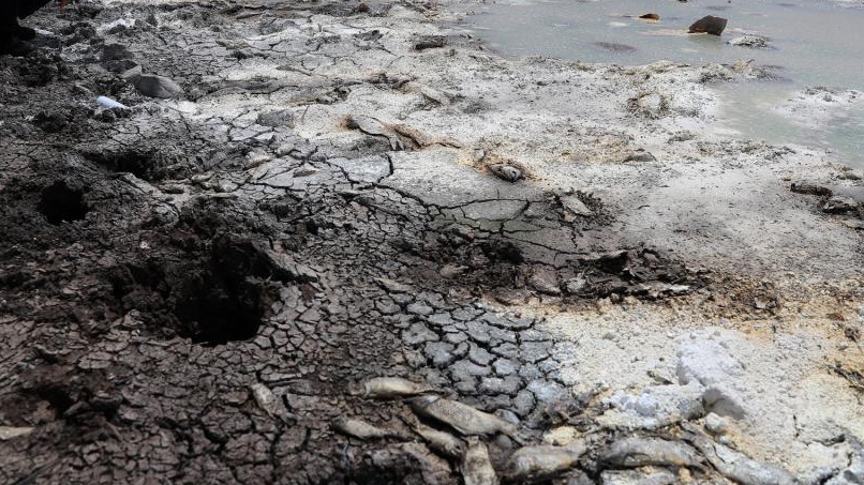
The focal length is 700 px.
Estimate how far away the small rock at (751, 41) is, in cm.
500.0
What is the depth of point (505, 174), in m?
3.043
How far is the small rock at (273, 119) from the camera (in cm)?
358.6
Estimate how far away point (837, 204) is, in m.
2.803
